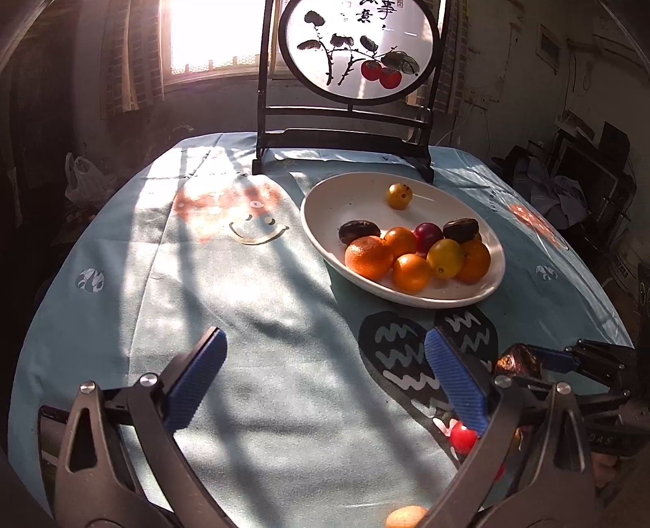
- How far does the camera sit from the surface at (250, 321) in inches? No need to be exact.
- 8in
- How distant is the surface at (427, 155) from the round painted screen near (358, 48) in inches? No need to be exact.
- 10in
- Which one is farther, camera-wise: the red tomato near (463, 437) or the round painted screen near (358, 48)?
- the round painted screen
- Range to the white oval plate near (325, 207) in inches? No need to be exact.
- 12in
- I'd like the distance from the camera to the surface at (202, 155). Give it in inches. No need to be exact.
- 18in
- So how far away from us is the surface at (501, 186) in this picture in inches? No need to be exact.
- 19in
- Is the surface at (427, 155) in front of the surface at (291, 89), as seen from the camera? Answer yes or no.
- yes
- i need the depth for the surface at (326, 96)
Give it in inches. No need to be exact.
- 16in
